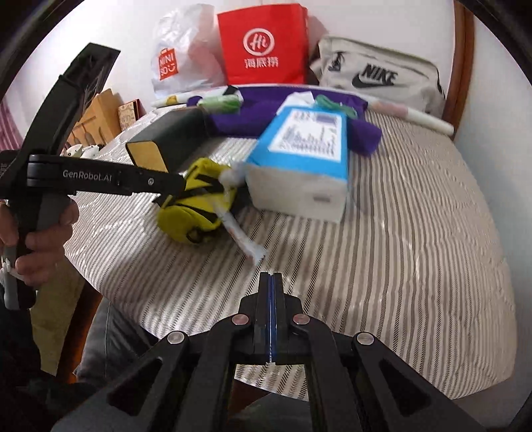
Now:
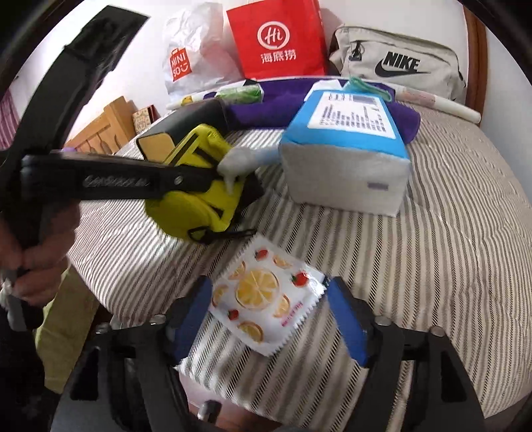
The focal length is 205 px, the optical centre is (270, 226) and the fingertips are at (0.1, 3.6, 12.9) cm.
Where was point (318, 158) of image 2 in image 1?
[274, 177]
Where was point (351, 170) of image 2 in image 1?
[300, 187]
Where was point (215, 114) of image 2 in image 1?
[197, 122]
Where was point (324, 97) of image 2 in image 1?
[291, 115]
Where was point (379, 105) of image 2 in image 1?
[338, 125]
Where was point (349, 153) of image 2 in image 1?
[298, 175]
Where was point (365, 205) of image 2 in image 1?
[312, 213]
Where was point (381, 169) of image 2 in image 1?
[324, 187]
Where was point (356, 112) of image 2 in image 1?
[313, 134]
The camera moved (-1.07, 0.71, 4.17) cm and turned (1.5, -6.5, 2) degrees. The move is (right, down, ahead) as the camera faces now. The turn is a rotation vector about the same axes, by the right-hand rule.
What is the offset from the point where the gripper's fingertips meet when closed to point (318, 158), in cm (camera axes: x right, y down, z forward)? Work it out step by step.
In image 1: (274, 177)
Lens distortion: too large to triangulate
Depth by eye ≈ 12.6 cm
Right of the camera ≈ 3.1 cm
Down from the camera ≈ -4.4 cm
From the fingertips = (right, down, depth) − fingertips = (3.1, -4.4, 12.6) − (0.1, 3.6, 12.9) = (3.0, -8.0, -0.3) cm
If I closed now, would that point be between the fingertips? no
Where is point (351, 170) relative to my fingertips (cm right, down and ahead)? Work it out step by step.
In image 1: (300, 187)
Lens distortion: too large to triangulate
Depth by eye ≈ 12.2 cm
Right of the camera ≈ 5.3 cm
Down from the camera ≈ -3.6 cm
From the fingertips = (right, down, depth) − fingertips = (5.3, -3.6, 12.2) − (0.1, 3.6, 12.9) = (5.2, -7.2, -0.7) cm
If I closed now, would that point be between the fingertips? no
